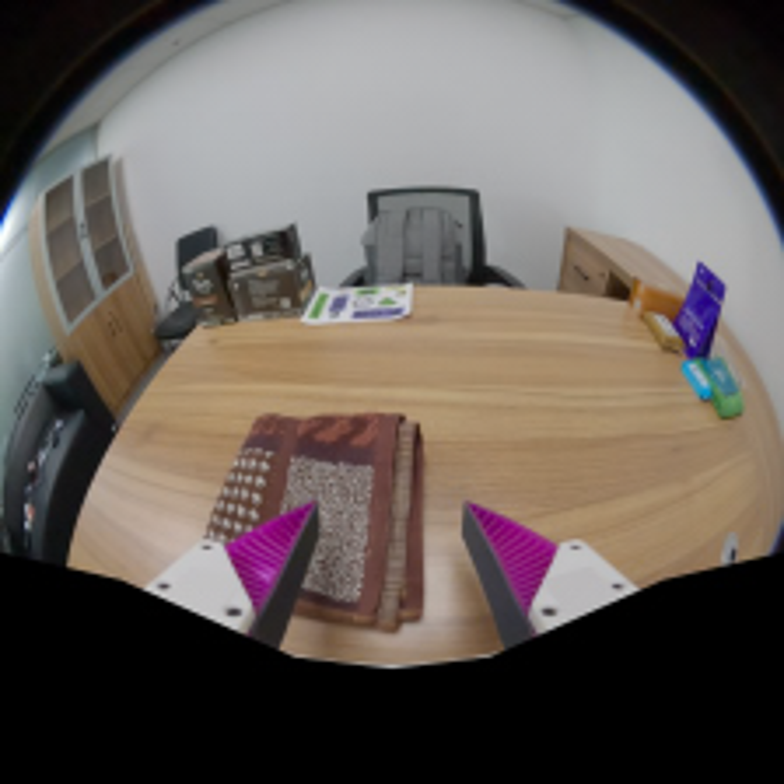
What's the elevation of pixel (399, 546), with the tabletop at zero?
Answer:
about 36 mm
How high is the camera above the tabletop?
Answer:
about 261 mm
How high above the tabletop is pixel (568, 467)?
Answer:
about 0 mm
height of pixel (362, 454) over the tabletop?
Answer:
about 50 mm
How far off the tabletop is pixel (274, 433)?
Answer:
about 52 mm
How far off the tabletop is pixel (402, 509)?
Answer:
about 40 mm
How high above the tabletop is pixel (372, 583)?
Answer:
about 36 mm
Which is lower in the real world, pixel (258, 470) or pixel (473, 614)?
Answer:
pixel (473, 614)
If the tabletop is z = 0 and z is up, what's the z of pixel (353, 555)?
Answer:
about 36 mm
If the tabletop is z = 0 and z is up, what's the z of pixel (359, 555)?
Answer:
about 37 mm
